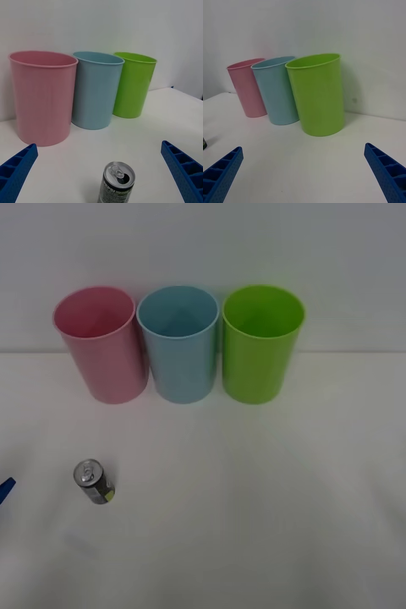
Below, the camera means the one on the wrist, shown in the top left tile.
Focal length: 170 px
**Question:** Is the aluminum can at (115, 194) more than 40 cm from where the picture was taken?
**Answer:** No

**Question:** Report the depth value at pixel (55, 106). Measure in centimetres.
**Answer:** It's roughly 40.8 cm from the lens.

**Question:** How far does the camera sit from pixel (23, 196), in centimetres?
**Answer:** Looks like 32.4 cm.

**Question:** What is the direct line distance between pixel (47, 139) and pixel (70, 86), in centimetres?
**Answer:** Around 15.6 cm, point to point.

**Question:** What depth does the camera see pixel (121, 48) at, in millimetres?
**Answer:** 676 mm from the camera.

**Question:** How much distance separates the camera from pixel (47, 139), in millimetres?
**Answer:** 442 mm, roughly.

